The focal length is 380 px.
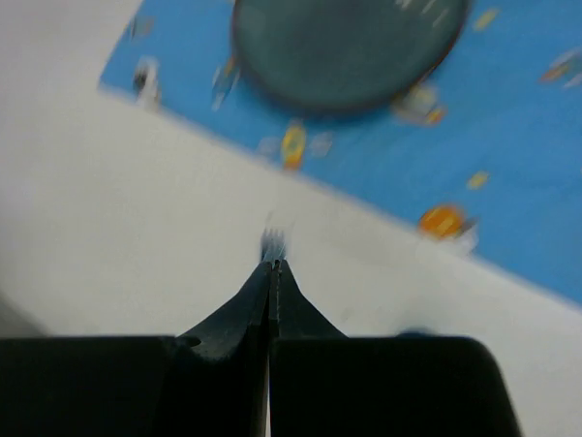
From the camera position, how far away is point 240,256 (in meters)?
0.337

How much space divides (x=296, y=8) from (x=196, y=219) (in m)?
0.219

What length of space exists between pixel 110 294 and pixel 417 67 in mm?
341

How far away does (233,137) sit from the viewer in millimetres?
359

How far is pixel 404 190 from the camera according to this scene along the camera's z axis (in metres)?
0.306

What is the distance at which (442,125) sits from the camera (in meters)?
0.306

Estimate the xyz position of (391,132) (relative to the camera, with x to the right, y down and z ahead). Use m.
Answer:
(0.083, -0.071, 0.316)

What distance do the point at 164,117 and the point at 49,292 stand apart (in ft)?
0.708

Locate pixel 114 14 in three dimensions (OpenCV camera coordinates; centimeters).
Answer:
(-20.2, -23.4, 43.3)

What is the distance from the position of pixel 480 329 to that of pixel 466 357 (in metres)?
0.279

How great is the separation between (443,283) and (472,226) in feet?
0.158

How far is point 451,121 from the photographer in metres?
0.304

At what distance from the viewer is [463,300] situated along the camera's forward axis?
0.281 metres

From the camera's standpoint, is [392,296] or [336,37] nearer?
[392,296]

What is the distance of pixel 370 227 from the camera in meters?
0.309

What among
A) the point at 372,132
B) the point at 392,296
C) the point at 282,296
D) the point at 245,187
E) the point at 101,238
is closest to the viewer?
the point at 282,296

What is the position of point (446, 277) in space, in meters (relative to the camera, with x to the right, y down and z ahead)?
(0.117, 0.044, 0.287)

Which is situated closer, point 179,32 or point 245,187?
point 245,187

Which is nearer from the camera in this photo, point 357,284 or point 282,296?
point 282,296

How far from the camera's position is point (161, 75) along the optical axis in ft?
1.302

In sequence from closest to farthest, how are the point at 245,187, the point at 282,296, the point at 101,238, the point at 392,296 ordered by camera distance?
the point at 282,296 < the point at 392,296 < the point at 245,187 < the point at 101,238

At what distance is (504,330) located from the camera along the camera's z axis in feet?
0.885

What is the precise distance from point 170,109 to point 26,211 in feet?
0.669
